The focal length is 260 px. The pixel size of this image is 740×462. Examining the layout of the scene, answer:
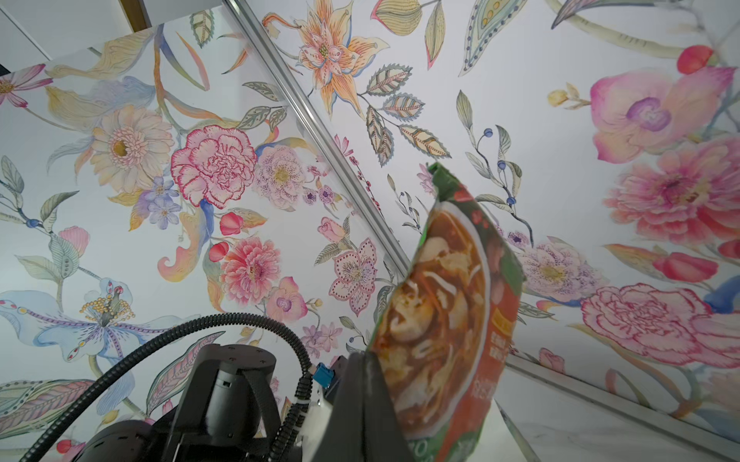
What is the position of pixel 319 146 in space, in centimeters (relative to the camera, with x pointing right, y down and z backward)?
(-9.9, -16.5, -63.1)

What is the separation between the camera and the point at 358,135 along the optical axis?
0.550 m

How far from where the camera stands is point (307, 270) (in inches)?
23.91

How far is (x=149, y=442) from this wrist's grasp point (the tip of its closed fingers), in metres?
0.265

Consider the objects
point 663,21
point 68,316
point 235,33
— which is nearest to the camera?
point 663,21

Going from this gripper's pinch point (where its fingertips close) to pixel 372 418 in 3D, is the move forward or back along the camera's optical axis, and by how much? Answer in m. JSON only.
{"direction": "back", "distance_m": 0.030}

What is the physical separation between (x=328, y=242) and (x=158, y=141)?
387 millimetres

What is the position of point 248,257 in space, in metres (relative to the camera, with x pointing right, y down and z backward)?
(-0.237, 0.077, -0.551)

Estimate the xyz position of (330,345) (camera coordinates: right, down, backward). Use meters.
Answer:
(-0.071, 0.285, -0.623)

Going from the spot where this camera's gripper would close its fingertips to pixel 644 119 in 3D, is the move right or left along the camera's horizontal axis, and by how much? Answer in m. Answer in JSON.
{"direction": "right", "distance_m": 0.268}

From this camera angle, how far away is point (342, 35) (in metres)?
0.431

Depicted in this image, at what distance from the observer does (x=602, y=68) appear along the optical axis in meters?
0.241

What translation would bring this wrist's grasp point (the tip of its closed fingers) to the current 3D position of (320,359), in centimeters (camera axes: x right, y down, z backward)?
(-9.2, 26.0, -51.5)

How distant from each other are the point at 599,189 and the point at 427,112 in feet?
0.778

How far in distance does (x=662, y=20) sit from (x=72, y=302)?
79.4 cm

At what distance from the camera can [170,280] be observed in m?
0.487

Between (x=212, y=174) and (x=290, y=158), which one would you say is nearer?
(x=212, y=174)

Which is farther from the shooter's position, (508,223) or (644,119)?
(508,223)

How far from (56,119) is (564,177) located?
2.529 ft

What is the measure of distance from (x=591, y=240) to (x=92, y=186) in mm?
774

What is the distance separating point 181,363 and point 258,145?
0.431 m

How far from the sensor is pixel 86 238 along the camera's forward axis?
0.437 m

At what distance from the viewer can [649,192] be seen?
0.886 ft

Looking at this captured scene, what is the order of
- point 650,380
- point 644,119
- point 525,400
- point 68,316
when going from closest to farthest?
point 644,119 < point 650,380 < point 68,316 < point 525,400

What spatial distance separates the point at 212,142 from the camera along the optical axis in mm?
531

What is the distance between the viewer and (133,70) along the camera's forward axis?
0.478 metres

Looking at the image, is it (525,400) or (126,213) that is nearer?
(126,213)
